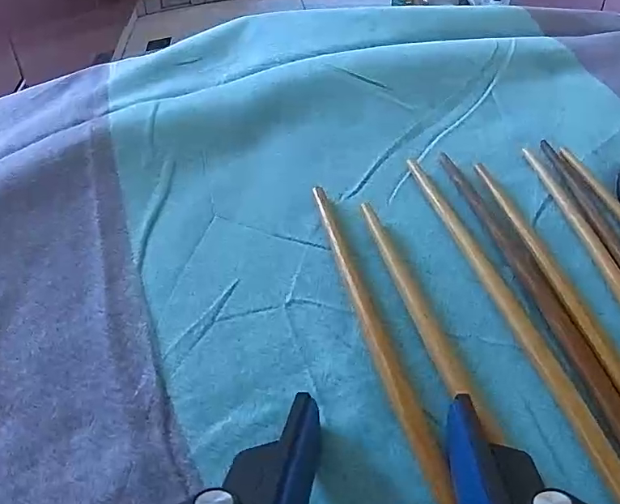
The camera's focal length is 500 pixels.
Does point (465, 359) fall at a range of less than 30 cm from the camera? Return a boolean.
True
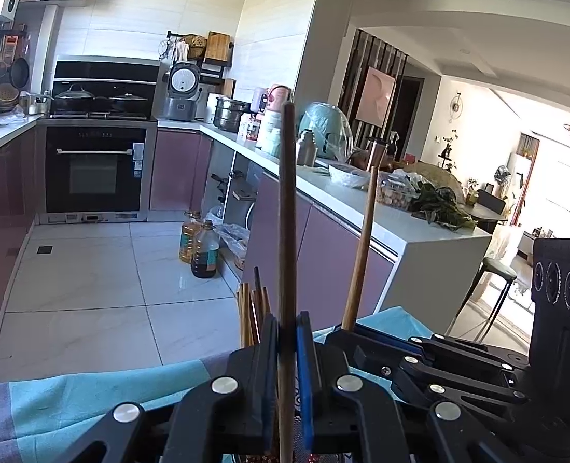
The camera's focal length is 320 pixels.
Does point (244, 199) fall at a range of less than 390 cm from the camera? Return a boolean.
True
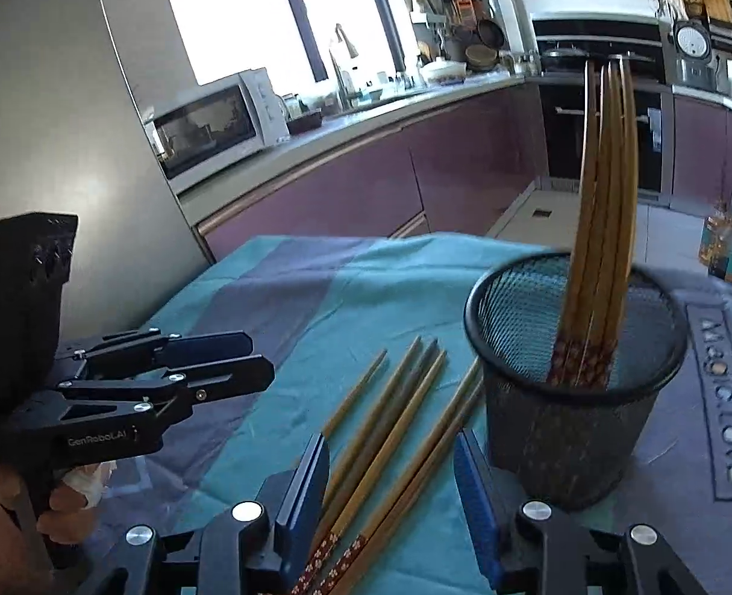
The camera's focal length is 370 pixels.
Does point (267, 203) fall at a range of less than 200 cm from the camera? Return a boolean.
True
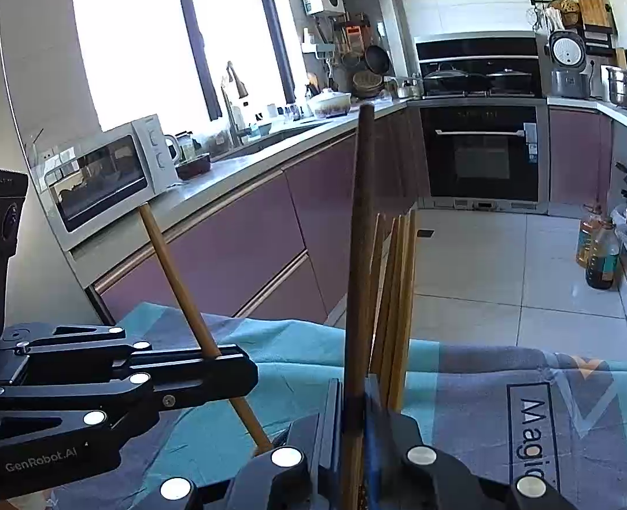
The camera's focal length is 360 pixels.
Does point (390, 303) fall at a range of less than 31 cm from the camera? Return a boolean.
True
